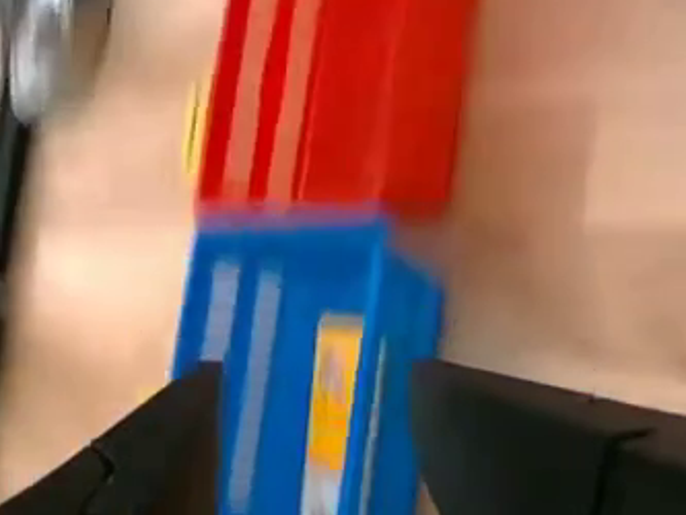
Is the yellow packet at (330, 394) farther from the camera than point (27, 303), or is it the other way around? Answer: Point (27, 303) sits farther back.
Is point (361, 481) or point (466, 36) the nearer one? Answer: Point (361, 481), it seems.
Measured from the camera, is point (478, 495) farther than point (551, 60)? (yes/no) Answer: no
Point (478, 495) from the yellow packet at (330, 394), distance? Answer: 19.8cm or so.
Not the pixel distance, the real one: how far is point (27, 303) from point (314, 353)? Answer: The distance is about 36.1cm.
